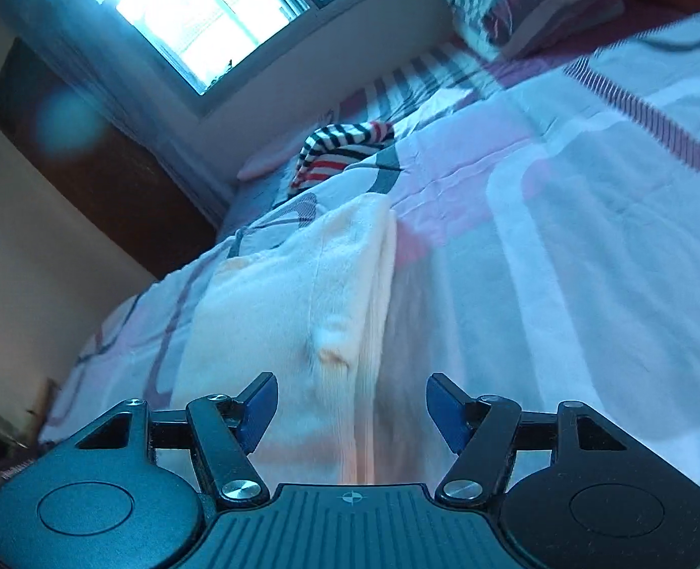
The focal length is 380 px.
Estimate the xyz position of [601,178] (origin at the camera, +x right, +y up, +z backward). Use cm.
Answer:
(16.5, 7.1, -20.1)

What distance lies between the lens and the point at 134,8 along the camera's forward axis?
146.6 centimetres

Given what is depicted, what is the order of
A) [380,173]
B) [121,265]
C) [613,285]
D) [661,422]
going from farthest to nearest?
1. [121,265]
2. [380,173]
3. [613,285]
4. [661,422]

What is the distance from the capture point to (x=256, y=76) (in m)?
1.697

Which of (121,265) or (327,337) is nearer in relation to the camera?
(327,337)

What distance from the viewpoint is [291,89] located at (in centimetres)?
174.3

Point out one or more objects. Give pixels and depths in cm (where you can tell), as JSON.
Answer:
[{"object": "dark wooden cabinet", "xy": [99, 162], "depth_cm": 197.6}, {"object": "window", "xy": [186, 6]}, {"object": "bed", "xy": [470, 185], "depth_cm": 27.8}]

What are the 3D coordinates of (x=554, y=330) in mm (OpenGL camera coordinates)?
(102, -23, -167)

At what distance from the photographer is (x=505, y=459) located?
0.209 ft

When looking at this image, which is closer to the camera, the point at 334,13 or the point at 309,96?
the point at 334,13

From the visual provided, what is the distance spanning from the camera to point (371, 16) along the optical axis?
4.832ft

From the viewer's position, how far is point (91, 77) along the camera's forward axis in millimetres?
1451

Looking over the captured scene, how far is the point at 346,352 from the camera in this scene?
0.198 meters

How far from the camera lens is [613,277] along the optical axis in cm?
16.0

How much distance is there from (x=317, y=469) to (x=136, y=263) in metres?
2.959

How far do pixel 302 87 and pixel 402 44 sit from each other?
55.0 cm

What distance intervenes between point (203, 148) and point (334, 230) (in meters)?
2.033

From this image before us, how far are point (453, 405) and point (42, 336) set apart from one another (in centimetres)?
264.0
